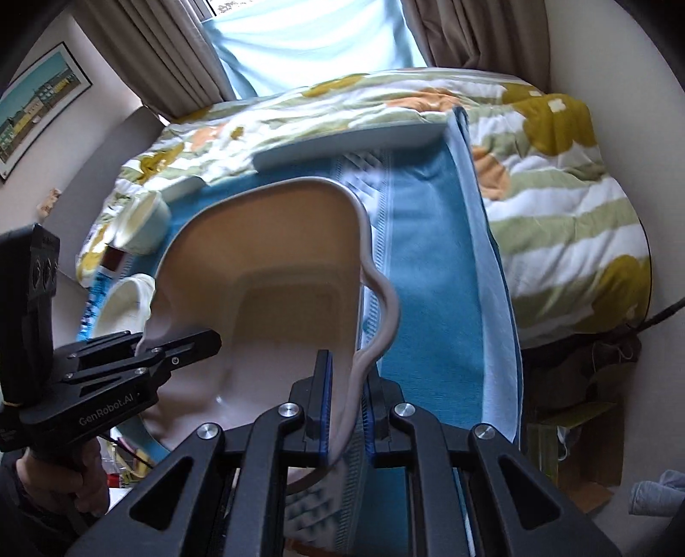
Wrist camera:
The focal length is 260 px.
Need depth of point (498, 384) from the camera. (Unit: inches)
5.7 inches
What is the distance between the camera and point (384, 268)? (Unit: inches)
8.6 inches
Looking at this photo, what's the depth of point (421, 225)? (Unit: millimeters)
226 millimeters
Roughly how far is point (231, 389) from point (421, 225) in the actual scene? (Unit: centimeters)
20.5 centimeters
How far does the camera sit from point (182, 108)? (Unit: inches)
41.7 inches
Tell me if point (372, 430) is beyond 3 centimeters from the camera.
yes
